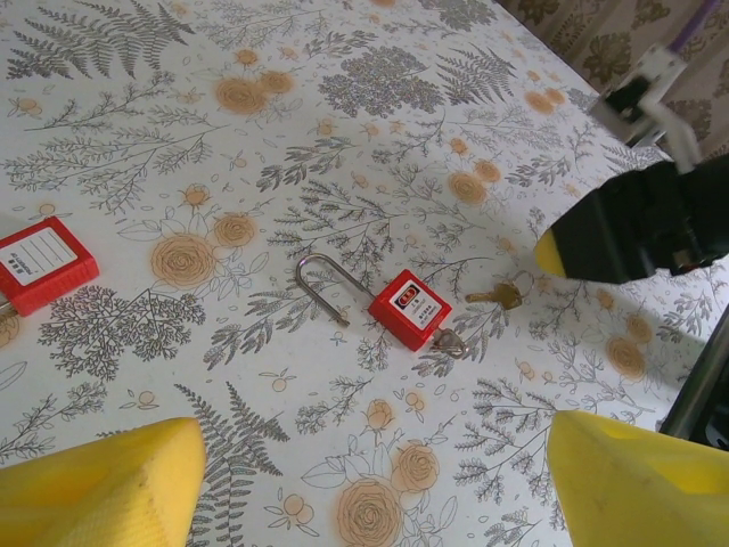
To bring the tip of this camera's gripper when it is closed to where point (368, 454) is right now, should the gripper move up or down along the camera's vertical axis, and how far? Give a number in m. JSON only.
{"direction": "down", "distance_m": 0.074}

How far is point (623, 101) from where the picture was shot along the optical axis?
27.2cm

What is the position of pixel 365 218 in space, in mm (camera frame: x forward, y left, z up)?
(360, 3, 45)

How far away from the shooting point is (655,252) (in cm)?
25.9

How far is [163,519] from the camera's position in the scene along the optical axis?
77mm

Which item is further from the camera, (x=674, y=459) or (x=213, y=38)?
(x=213, y=38)

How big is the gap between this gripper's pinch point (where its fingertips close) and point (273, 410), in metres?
0.184

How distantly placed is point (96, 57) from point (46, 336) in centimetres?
24.1

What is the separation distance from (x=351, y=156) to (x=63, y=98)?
0.222 metres

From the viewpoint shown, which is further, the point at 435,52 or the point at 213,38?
the point at 435,52

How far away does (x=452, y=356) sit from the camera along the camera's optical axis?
0.321 metres

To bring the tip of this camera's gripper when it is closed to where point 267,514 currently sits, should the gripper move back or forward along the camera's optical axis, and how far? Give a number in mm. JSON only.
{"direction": "forward", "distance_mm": 140}

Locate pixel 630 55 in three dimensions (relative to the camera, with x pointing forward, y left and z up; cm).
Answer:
(61.8, -36.9, 30.8)

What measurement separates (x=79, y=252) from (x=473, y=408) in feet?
0.870

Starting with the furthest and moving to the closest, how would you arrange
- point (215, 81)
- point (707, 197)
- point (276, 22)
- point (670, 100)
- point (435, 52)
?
1. point (670, 100)
2. point (435, 52)
3. point (276, 22)
4. point (215, 81)
5. point (707, 197)

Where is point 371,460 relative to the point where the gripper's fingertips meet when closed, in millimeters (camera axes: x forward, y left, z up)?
(172, 0, -78)

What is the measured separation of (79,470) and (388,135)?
39.3 centimetres

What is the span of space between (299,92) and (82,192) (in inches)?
8.16

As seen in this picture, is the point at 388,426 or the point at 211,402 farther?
the point at 388,426

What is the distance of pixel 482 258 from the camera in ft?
1.248

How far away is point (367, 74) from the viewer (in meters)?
0.461

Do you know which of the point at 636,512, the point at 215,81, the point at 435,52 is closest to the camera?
the point at 636,512

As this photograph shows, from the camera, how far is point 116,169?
0.309 metres

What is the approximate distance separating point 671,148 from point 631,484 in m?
0.277

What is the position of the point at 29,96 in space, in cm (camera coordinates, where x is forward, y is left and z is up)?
(31.6, 24.4, 12.8)

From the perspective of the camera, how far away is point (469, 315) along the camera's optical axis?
345 mm

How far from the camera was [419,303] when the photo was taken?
309 mm
